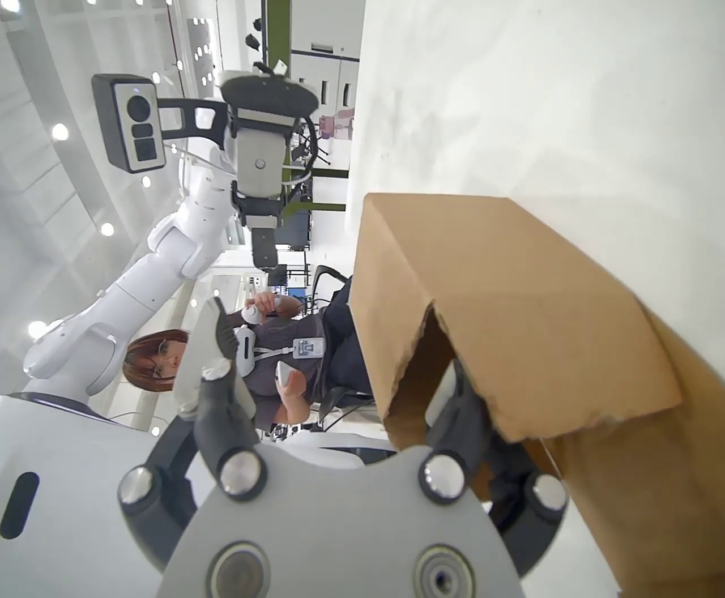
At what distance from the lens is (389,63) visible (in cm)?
30.2

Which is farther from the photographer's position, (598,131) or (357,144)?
(357,144)

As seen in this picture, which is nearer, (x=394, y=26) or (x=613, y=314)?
(x=613, y=314)

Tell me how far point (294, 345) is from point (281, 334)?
6.6cm

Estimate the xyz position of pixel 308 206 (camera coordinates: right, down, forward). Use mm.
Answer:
(-154, -253, 909)

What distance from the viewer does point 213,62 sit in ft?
18.105

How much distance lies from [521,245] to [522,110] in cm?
8.2

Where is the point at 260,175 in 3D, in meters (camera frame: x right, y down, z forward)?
(-0.079, -0.089, 0.226)

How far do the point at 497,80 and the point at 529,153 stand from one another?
5.4cm

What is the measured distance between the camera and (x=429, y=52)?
0.702ft

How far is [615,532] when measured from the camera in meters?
0.081

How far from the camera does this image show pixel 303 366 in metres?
0.876

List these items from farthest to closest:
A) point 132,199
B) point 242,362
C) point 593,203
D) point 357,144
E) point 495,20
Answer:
point 132,199 → point 242,362 → point 357,144 → point 495,20 → point 593,203

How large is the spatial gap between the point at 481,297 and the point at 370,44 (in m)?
0.440

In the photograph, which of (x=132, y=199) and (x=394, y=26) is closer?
(x=394, y=26)

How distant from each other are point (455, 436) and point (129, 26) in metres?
7.493

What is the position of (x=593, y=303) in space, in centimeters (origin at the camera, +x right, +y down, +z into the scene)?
(7.3, 0.7, 7.7)

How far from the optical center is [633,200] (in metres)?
0.084

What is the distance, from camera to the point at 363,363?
0.771m

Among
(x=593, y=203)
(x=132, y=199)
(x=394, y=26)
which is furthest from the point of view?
(x=132, y=199)

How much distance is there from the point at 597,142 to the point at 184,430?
0.173 m

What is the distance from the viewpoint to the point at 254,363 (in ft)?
2.825

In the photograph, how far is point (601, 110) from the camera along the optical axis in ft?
0.301
